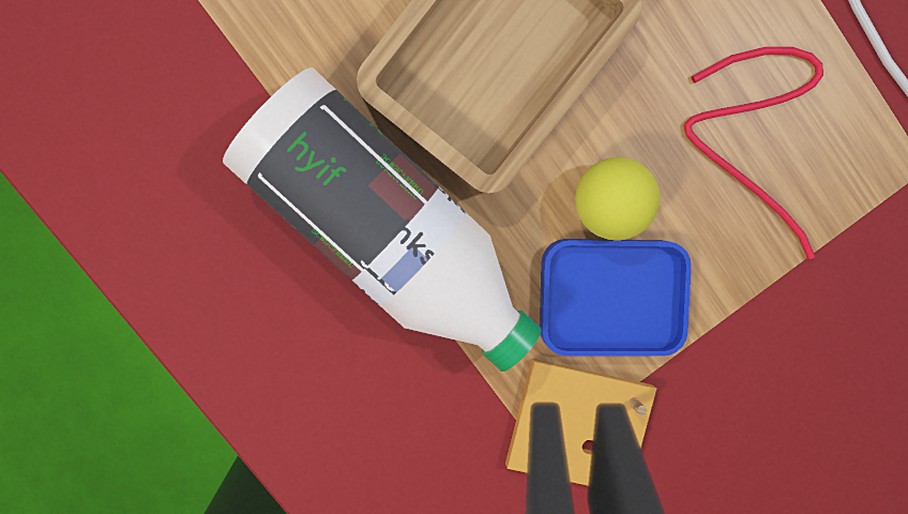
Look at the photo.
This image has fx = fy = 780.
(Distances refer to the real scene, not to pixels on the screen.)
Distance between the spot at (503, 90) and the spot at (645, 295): 0.14 m
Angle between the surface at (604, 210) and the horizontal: 36 deg
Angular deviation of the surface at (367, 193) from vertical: 78 deg
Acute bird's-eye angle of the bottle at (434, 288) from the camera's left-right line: 43 deg
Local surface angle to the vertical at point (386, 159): 41 deg
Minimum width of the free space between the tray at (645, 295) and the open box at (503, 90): 0.04 m
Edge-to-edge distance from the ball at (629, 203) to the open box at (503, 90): 0.03 m
